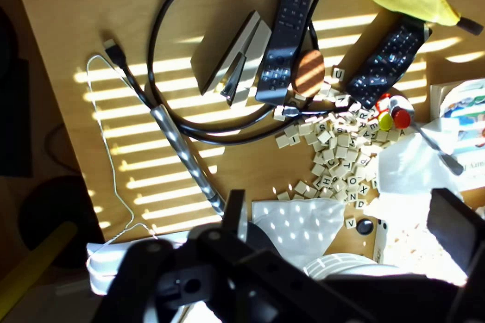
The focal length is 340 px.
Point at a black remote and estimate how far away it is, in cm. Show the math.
Location: (284, 46)
Opposite edges: (269, 41), (299, 49)
Span in pixels = √((299 − 269)² + (49 − 41)²) = 31 px
Real span ≈ 4.6 cm
Distance from the camera = focal length × real span / span in pixels = 340 × 4.6 / 31 = 50.5 cm
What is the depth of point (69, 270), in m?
1.28
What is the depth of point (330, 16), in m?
0.53
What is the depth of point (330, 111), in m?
0.56
